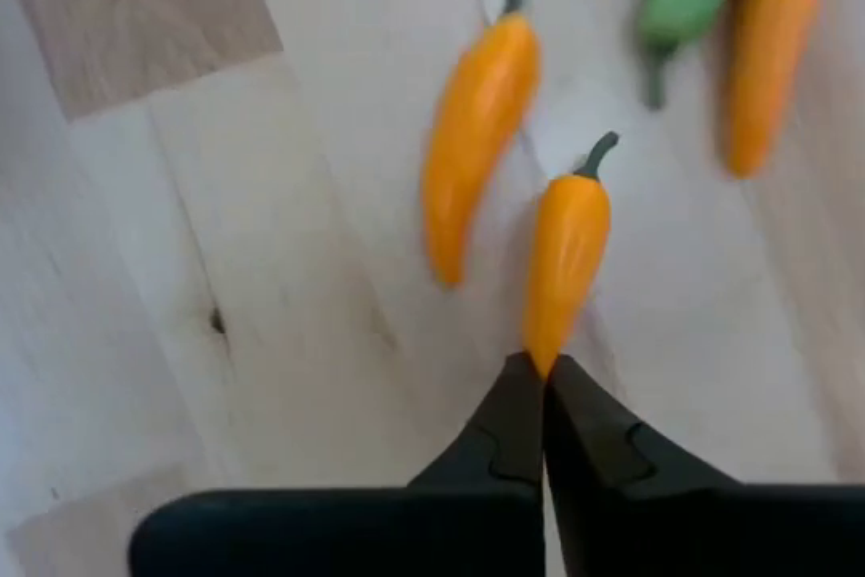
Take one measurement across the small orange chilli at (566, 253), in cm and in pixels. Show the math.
Actual span ~ 1.4 cm
Opposite edges: (532, 248), (601, 259)
Span in pixels = sqrt((601 - 532)**2 + (259 - 248)**2) = 70 px
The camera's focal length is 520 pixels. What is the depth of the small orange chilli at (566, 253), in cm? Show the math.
Distance from the camera = focal length * actual span / span in pixels = 520 * 1.4 / 70 = 10.4 cm
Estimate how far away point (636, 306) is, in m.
0.117
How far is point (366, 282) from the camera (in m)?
0.112
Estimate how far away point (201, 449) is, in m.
0.110
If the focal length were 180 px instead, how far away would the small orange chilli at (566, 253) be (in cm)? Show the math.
Distance from the camera = focal length * actual span / span in pixels = 180 * 1.4 / 70 = 3.6 cm
